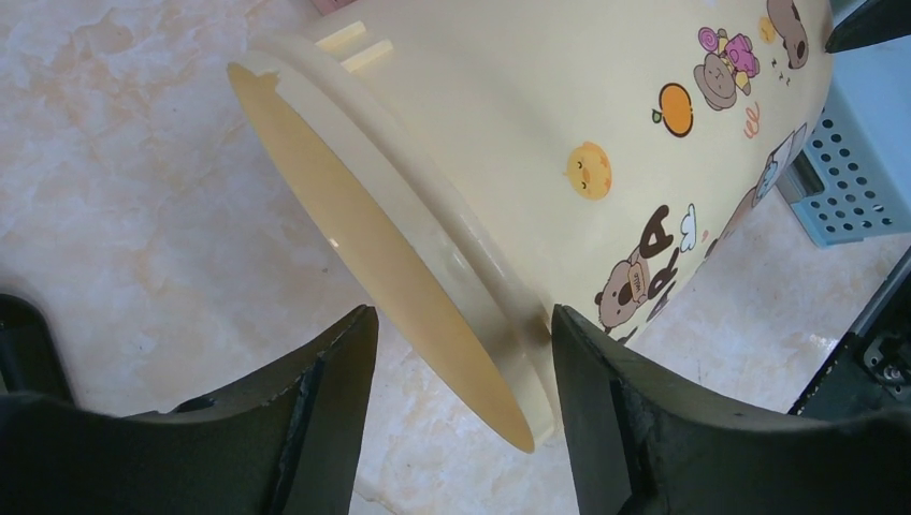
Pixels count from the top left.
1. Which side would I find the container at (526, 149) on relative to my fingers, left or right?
Right
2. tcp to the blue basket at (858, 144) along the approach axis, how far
23.7 centimetres
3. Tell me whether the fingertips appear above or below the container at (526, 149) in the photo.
Below
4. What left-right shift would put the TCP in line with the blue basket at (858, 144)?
Right 32.8 centimetres
